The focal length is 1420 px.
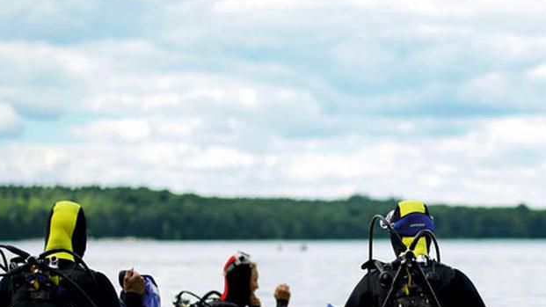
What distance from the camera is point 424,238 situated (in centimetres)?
1461

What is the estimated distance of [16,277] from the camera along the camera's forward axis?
48.0 ft

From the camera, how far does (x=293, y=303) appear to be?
130 feet

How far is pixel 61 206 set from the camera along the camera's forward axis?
15281 millimetres

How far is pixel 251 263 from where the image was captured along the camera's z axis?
25.3 m

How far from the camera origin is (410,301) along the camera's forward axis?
14.2m

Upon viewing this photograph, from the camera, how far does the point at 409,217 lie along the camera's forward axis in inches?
584
